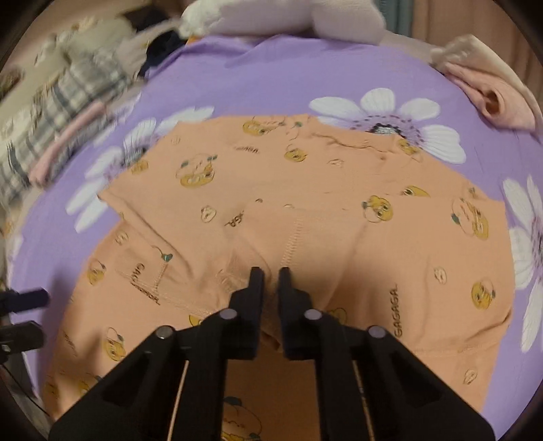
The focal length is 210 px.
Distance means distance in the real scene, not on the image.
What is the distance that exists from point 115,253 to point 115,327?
6.6 centimetres

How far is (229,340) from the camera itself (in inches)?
2.71

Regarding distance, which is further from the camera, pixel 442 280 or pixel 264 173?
pixel 264 173

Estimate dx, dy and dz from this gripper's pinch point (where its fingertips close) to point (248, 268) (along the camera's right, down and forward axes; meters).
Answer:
(-0.016, -0.008, -0.004)

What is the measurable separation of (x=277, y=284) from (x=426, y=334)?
10.0cm

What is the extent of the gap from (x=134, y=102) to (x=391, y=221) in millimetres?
509

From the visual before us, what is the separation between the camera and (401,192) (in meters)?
0.15

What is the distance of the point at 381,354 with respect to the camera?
2.17 inches

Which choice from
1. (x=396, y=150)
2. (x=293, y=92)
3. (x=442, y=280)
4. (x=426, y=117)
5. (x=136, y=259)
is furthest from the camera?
(x=293, y=92)

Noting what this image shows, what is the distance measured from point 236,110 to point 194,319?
0.26 m

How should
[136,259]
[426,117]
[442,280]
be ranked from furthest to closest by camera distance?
1. [426,117]
2. [136,259]
3. [442,280]

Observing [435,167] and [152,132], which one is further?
[152,132]

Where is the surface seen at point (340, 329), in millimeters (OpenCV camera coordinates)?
(26, 41, 69)

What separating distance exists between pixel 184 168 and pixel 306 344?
187mm

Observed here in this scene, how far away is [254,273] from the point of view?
0.369ft

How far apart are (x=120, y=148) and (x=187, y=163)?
0.20 metres

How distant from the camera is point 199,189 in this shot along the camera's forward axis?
17.2 centimetres

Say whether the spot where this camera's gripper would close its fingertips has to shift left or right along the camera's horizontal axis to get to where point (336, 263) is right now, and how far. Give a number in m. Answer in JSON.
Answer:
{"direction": "right", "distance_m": 0.038}

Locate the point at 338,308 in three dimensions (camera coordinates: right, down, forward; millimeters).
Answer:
(38, 49, 108)

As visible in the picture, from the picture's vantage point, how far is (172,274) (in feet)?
0.43

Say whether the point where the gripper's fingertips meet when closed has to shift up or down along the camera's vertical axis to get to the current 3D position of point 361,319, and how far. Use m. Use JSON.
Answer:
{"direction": "down", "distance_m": 0.019}

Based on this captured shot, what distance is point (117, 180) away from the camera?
186 mm

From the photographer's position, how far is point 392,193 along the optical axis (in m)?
0.15

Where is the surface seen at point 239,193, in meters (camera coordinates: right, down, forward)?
(-0.026, -0.023, 0.165)

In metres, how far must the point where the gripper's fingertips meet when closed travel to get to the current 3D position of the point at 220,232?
0.05

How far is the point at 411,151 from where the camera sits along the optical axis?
170mm

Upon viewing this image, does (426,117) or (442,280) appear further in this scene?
(426,117)
